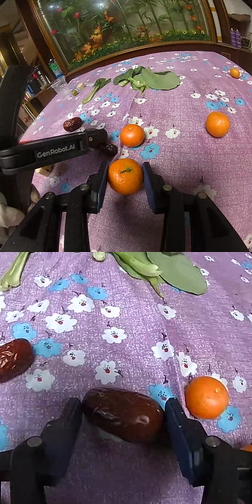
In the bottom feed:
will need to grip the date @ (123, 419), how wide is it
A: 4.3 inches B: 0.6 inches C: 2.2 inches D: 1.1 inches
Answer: D
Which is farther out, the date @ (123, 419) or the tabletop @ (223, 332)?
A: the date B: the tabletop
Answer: B
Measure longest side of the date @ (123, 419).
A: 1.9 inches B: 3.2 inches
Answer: A
